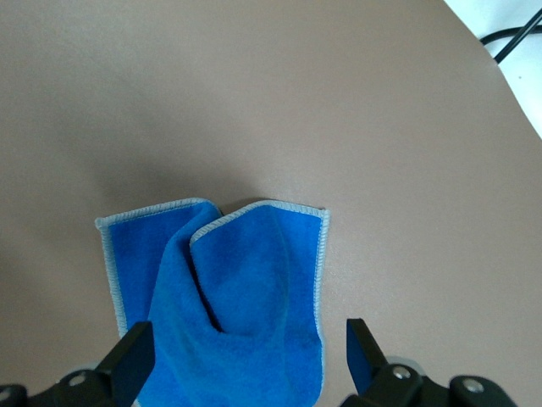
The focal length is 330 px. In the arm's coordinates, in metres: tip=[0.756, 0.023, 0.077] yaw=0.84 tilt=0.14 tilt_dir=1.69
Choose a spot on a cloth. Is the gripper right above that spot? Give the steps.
Cloth: at (226, 286)
Where the gripper would land: (249, 298)
Error right in the image ≈ -0.014 m
Error up in the image ≈ 0.009 m
Image right, in the arm's axes = (cos(yaw), sin(yaw)) = (cos(0.84), sin(0.84)) = (0.667, 0.745)
Image up, in the arm's axes = (-sin(yaw), cos(yaw)) = (-0.745, 0.667)
Move = error right × image right + error up × image up = -0.014 × (0.667, 0.745) + 0.009 × (-0.745, 0.667) = (-0.016, -0.004) m
Target = tip + move = (0.756, 0.023) + (-0.016, -0.004) = (0.740, 0.019) m
Length of the move = √((-0.016)² + (-0.004)²) = 0.016 m
Lined up (within 0.02 m)? 0.016 < 0.02, so yes
